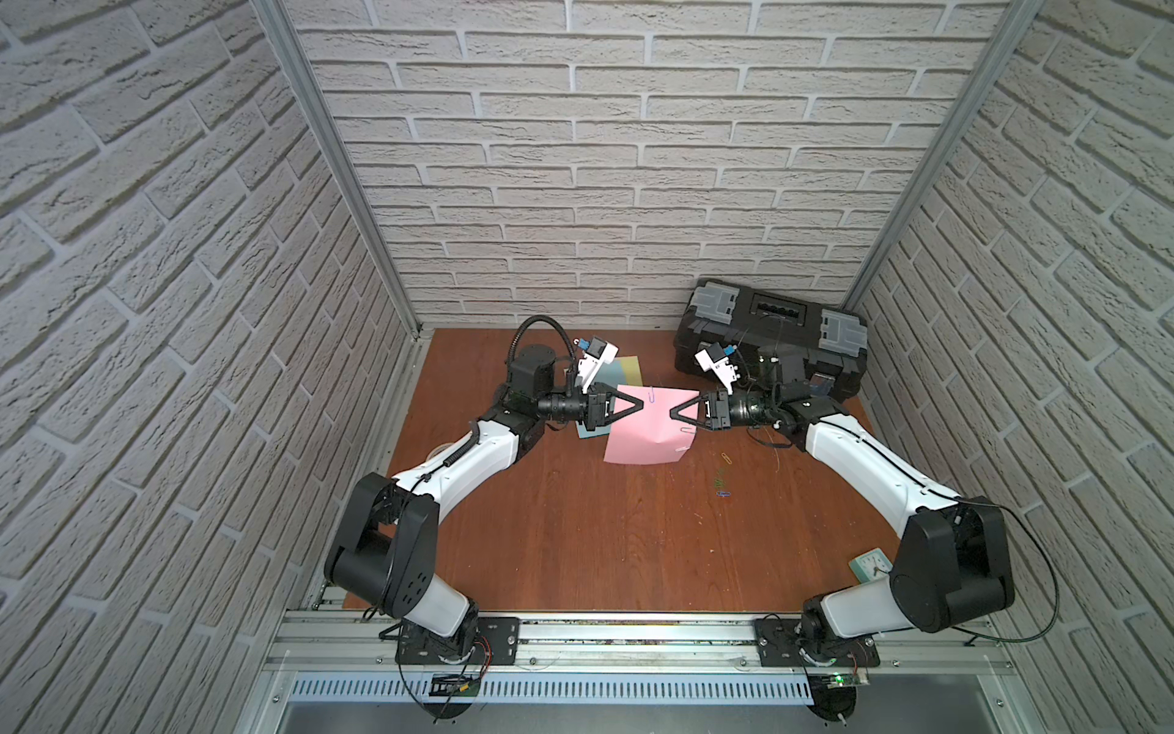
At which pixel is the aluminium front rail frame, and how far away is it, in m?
(711, 644), 0.768 m
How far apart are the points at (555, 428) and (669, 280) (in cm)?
58.1
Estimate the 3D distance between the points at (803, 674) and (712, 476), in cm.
36.8
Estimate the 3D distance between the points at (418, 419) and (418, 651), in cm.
48.5
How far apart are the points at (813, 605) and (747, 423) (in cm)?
29.2
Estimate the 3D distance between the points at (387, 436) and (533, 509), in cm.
40.9
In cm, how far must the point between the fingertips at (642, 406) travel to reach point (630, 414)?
2.5
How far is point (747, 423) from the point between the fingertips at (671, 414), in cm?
12.9
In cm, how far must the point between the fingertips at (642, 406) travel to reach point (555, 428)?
15.3
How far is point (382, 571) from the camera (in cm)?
44.9
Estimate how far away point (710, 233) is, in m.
1.051
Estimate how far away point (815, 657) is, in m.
0.733
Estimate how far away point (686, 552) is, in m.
0.860
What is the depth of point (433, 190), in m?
0.963
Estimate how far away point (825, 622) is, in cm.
65.4
